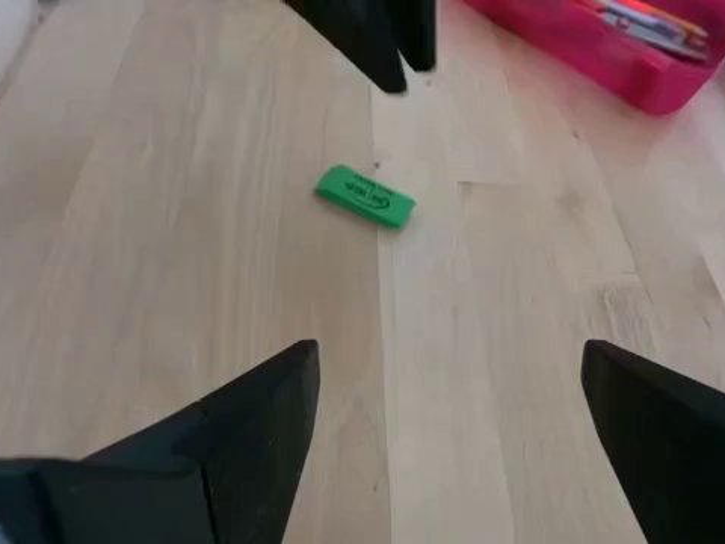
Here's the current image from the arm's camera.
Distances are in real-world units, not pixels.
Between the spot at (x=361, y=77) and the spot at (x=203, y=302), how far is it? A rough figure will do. about 18cm
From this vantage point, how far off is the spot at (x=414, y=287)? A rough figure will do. about 23cm
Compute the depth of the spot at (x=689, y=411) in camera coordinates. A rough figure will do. about 7cm
